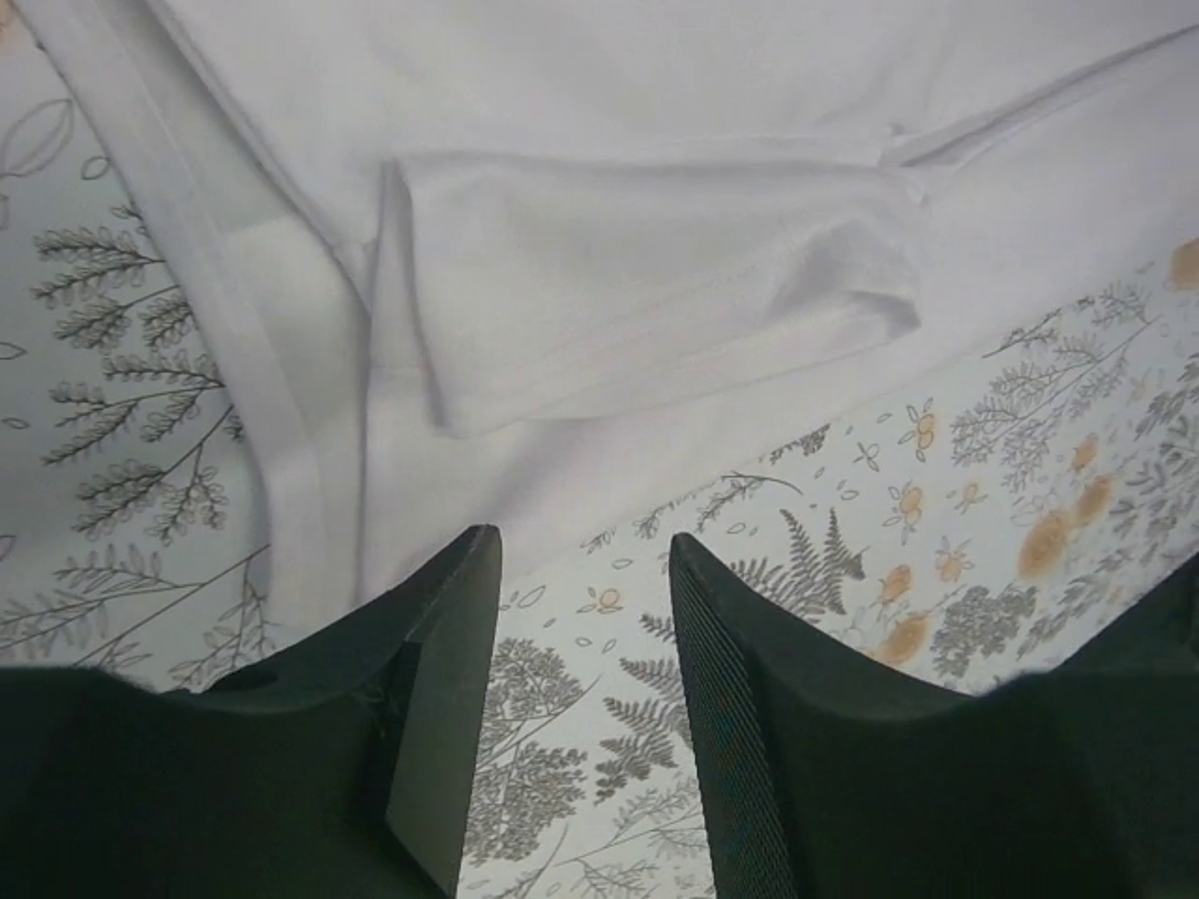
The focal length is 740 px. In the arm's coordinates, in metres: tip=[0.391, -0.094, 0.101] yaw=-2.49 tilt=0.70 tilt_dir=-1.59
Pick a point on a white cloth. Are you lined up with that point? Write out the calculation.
White cloth: pixel (1055, 201)
Where the gripper would land, going straight down: (448, 430)
Offset right in the picture ≈ 0.270 m
Offset up in the picture ≈ 0.066 m
Picture right, in the arm's axes = (cos(yaw), sin(yaw)) = (cos(-2.49), sin(-2.49)) = (-0.795, -0.606)
Picture up, in the arm's axes = (-sin(yaw), cos(yaw)) = (0.606, -0.795)
Move = offset right × picture right + offset up × picture up = 0.270 × (-0.795, -0.606) + 0.066 × (0.606, -0.795) = (-0.175, -0.216) m
New position = tip + move = (0.391, -0.094) + (-0.175, -0.216) = (0.216, -0.310) m
Length of the move = √((-0.175)² + (-0.216)²) = 0.278 m
Lined up (within 0.02 m)? 0.278 ≥ 0.02, so no
